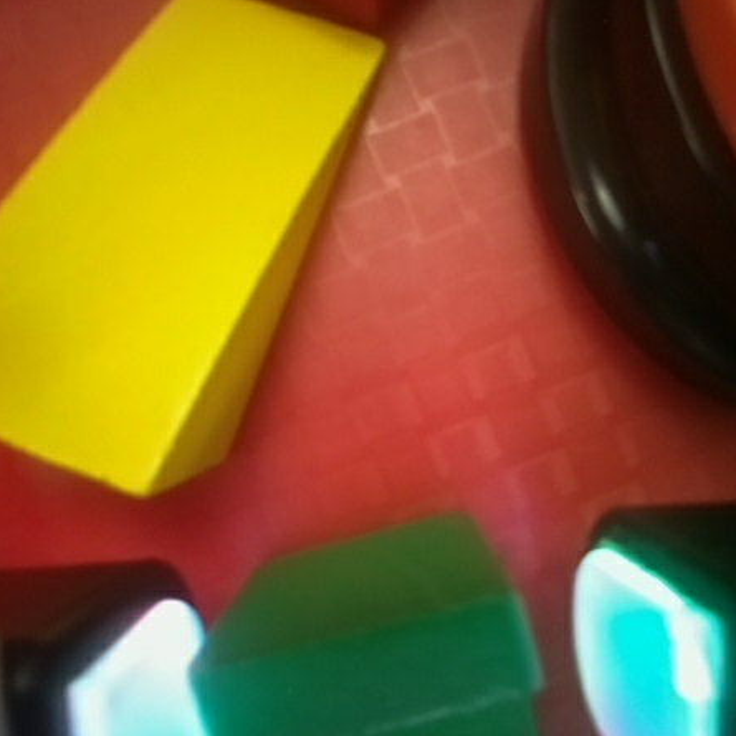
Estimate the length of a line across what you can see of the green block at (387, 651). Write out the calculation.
Physical span ~ 3.0 cm
Endpoints: (204, 651), (535, 651)
Apparent span = 535 - 204 = 331 px
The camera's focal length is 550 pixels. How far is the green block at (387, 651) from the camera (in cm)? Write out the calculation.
Distance from the camera = focal length * physical span / apparent span = 550 * 3.0 / 331 = 5.0 cm
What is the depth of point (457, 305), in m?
0.07
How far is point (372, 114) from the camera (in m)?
0.07
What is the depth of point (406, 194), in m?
0.07
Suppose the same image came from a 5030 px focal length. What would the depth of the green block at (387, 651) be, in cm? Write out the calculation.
Distance from the camera = focal length * physical span / apparent span = 5030 * 3.0 / 331 = 45.6 cm
